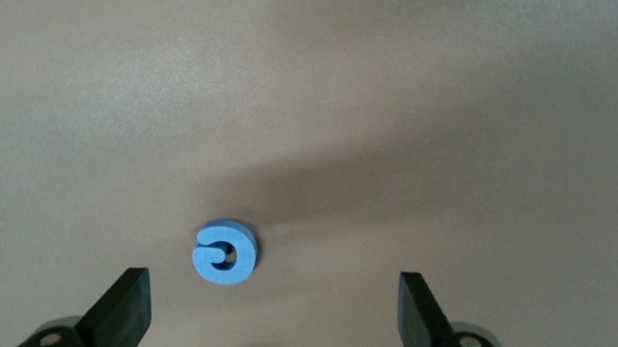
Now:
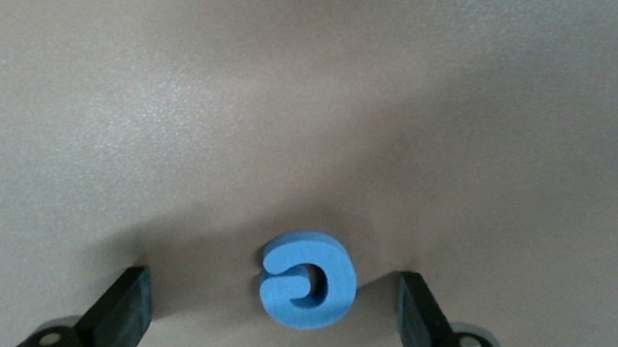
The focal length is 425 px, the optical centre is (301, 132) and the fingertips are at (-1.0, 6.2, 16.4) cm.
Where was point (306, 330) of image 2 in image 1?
[220, 283]
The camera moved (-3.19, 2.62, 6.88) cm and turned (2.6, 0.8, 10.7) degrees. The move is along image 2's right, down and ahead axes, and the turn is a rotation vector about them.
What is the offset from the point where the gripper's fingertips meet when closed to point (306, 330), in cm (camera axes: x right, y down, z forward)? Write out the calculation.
Match in image 1: (220, 283)
Lens distortion: small
With the camera's turn undone = (220, 283) rotated by (-2.6, -0.8, -10.7) degrees = (244, 319)
Shift in x = 244 − 306 = -62 px
Pixels from centre = 244 − 301 = -57 px
Depth = (focal length × move right − pixels from centre × move ahead) ÷ shift = (425 × (-3.19) − (-57) × 6.88) ÷ (-62) = (-1355.75 − (-392.16)) ÷ (-62) = -963.59 ÷ (-62) = 15.5 cm
Right of the camera = (x − centre x) × depth ÷ focal length = (306 − 301) × 15.5 ÷ 425 = 0.2 cm
Down from the camera = (y − centre y) × depth ÷ focal length = (330 − 132) × 15.5 ÷ 425 = 7.2 cm
From the fingertips = (right, down, depth) − fingertips = (0.2, 7.2, 15.5) − (-1.0, 6.2, 16.4) = (1.2, 1.0, -0.9) cm
Between the fingers? maybe
